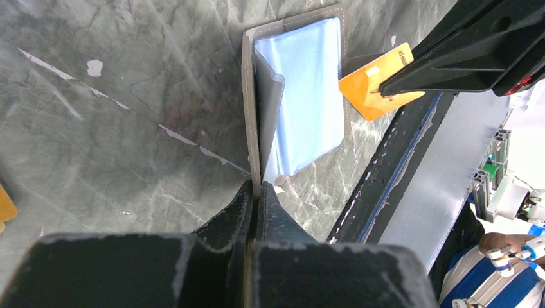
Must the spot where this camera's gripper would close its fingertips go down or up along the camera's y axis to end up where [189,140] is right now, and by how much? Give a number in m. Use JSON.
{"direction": "up", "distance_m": 0.026}

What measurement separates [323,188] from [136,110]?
17.9cm

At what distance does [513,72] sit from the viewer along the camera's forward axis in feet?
0.626

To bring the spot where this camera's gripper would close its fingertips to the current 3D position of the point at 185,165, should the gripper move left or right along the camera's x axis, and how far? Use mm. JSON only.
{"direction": "left", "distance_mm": 44}

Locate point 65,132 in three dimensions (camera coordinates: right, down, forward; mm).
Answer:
(-88, -10, 117)

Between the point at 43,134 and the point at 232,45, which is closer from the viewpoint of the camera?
the point at 43,134

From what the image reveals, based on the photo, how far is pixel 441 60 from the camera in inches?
7.42

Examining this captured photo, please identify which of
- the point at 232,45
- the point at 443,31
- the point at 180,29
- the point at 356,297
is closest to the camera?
the point at 356,297

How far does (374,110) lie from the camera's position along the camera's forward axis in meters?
0.235

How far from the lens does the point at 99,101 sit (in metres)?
0.122

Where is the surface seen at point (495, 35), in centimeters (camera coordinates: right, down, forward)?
(13.4, -7.2, 16.4)

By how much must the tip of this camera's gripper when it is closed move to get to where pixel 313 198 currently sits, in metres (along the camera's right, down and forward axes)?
(0.044, 0.022, 0.106)

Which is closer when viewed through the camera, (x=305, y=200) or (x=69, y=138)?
(x=69, y=138)

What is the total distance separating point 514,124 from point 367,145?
2.330ft

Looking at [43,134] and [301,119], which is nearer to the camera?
[43,134]

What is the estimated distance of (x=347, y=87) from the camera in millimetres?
213

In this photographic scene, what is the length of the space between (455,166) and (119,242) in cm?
62.9

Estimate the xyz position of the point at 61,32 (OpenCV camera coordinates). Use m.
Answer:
(-0.082, -0.048, 0.106)

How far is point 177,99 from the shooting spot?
14.4 cm

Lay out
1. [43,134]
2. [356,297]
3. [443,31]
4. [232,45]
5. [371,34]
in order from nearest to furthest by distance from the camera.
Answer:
[356,297]
[43,134]
[232,45]
[443,31]
[371,34]

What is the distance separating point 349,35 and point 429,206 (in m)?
0.413

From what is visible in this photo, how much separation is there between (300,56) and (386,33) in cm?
12.0

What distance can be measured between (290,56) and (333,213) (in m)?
0.178

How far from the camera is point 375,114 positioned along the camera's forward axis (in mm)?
240

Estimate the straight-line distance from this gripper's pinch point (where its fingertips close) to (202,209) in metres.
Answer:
0.051

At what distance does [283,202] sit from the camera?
0.752ft

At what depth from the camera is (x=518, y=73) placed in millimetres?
188
